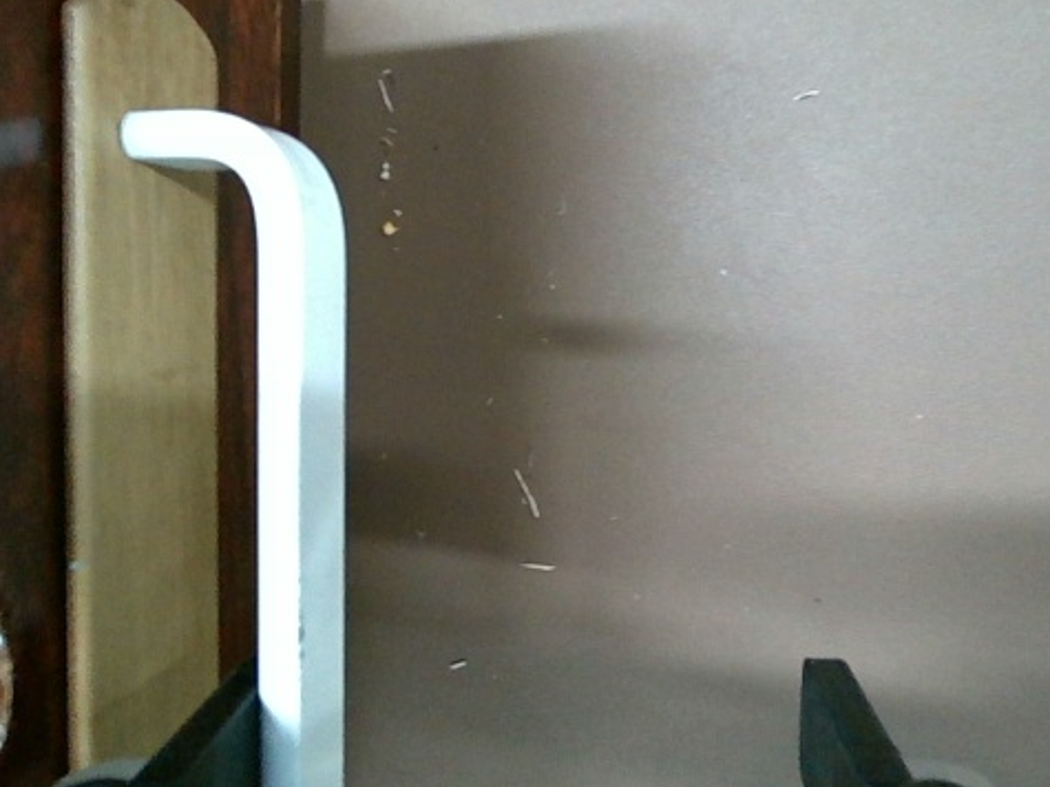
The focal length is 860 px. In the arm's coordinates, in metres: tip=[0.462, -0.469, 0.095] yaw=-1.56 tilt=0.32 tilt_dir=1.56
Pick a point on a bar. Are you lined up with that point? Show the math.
Bar: at (303, 476)
Where the gripper would land: (682, 528)
Offset right in the picture ≈ -0.022 m
Offset up in the picture ≈ 0.047 m
Picture right, in the arm's axes = (cos(yaw), sin(yaw)) = (cos(-1.56), sin(-1.56)) = (0.011, -1.000)
Picture up, in the arm's axes = (-sin(yaw), cos(yaw)) = (1.000, 0.011)
Move = offset right × picture right + offset up × picture up = -0.022 × (0.011, -1.000) + 0.047 × (1.000, 0.011) = (0.047, 0.023) m
Target = tip + move = (0.462, -0.469) + (0.047, 0.023) = (0.509, -0.446) m
Distance to move = √(0.047² + 0.023²) = 0.052 m
Lined up (within 0.02 m)? 0.052 ≥ 0.02, so no
